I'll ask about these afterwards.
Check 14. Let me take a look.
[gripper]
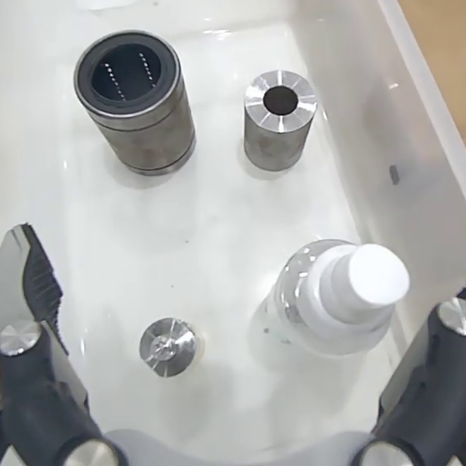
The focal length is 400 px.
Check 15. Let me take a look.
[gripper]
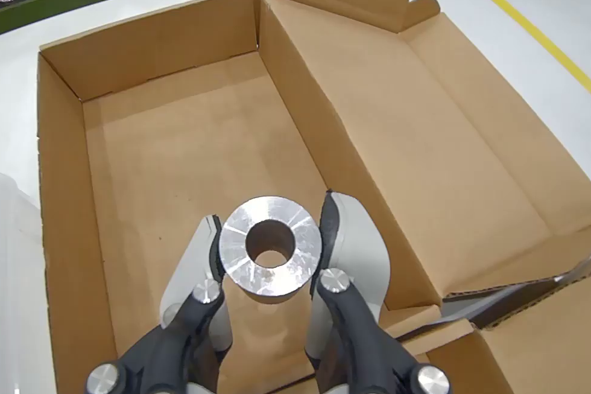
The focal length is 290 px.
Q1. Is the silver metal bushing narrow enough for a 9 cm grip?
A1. Yes.

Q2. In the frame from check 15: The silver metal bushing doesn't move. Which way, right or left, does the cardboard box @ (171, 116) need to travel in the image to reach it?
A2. Right.

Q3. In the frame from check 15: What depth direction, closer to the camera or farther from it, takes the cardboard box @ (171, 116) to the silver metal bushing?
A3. Closer.

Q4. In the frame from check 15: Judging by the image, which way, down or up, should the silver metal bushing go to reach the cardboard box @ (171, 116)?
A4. Up.

